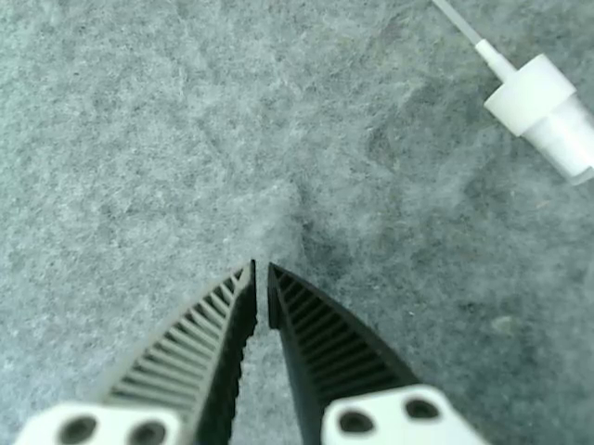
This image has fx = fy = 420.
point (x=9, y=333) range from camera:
6.9 in
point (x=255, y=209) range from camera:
6.6 in
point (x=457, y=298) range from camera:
6.2 in
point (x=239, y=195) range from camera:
6.7 in
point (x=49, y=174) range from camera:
7.1 in
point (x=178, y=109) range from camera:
6.9 in
